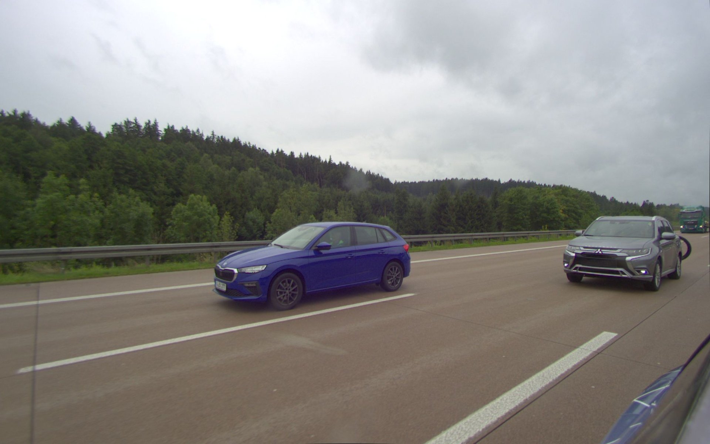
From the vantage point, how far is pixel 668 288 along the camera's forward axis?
814cm

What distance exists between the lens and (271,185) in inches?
2125

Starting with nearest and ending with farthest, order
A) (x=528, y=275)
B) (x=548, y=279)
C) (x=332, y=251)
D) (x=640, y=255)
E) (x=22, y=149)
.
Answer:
(x=332, y=251)
(x=640, y=255)
(x=548, y=279)
(x=528, y=275)
(x=22, y=149)

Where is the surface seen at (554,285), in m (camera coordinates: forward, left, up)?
(8.39, -4.66, -1.50)

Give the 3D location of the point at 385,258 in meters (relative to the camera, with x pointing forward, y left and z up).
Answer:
(7.71, -0.74, -0.81)

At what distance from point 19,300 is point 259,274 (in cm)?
441

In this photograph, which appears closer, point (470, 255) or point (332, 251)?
point (332, 251)

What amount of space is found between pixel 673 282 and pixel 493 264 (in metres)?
4.61

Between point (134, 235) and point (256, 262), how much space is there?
100 ft

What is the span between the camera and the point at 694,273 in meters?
10.3

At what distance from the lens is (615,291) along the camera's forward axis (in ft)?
25.2

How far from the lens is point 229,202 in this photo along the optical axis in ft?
158

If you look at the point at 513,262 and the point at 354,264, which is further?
the point at 513,262

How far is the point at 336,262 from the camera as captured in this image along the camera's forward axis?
6880mm

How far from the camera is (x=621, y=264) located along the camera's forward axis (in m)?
7.98

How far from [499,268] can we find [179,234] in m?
31.9

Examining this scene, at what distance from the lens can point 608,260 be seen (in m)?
8.18

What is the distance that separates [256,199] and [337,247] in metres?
55.3

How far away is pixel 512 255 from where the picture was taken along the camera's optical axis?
1569cm

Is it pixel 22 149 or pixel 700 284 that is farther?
pixel 22 149

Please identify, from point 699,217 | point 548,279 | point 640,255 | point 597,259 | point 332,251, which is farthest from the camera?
point 699,217

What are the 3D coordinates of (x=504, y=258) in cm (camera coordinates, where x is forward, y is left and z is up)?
(1422, -597, -152)

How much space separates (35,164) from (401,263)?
92599 millimetres
